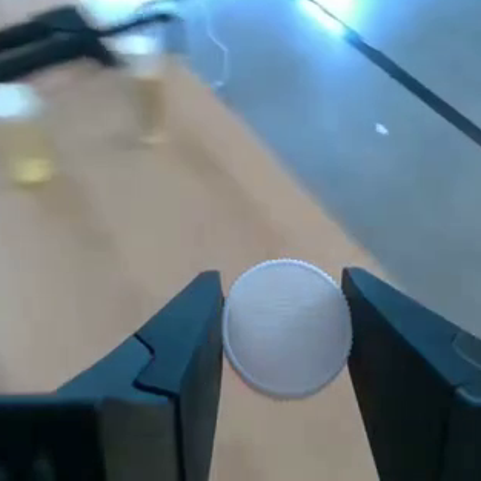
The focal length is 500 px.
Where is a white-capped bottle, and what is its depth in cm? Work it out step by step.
Location: (286, 326)
Endpoints: (280, 260), (294, 398)
Size in the image = √((294 − 280)² + (398 − 260)²) = 139 px
True size ≈ 2.5 cm
Distance = focal length × true size ÷ size in the image = 500 × 2.5 ÷ 139 = 9.0 cm
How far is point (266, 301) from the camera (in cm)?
9.4
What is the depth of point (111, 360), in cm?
6.7
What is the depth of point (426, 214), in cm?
156.2
